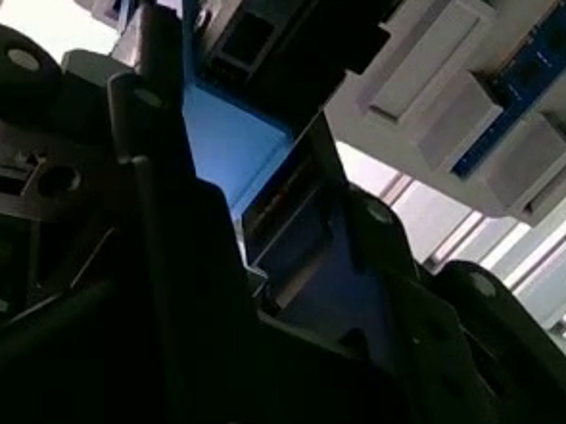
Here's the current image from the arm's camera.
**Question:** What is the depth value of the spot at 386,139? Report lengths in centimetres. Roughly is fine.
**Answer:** 30 cm

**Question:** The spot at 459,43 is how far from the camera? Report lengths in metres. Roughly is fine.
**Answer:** 0.27 m

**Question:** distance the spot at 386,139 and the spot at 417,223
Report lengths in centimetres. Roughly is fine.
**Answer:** 5 cm

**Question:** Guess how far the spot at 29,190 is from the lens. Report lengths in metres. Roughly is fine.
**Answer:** 0.10 m

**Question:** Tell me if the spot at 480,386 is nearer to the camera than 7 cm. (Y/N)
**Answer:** N

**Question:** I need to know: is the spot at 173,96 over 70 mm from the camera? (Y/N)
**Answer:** Y

